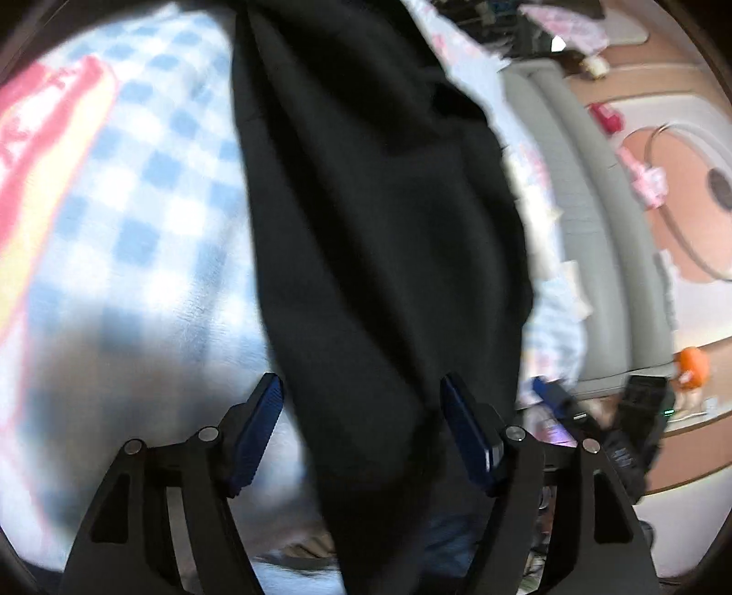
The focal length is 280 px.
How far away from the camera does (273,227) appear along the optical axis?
11.9 centimetres

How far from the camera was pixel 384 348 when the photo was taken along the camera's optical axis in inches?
4.93

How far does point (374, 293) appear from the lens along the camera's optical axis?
12.5 cm

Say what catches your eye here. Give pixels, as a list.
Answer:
- checked bedspread (151, 220)
- black garment (375, 220)

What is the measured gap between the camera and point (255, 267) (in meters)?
0.116

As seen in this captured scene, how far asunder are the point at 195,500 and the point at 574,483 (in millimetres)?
98

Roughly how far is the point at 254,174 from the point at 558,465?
0.540 ft

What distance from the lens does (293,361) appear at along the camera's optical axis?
4.54 inches

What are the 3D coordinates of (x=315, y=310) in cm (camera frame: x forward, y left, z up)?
(12.2, 2.1, -0.1)

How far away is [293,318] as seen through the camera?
0.119 meters

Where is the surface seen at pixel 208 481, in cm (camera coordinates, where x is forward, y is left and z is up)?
(5.4, 3.9, -4.5)

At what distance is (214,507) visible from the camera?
46 mm

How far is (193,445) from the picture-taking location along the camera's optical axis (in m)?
0.064
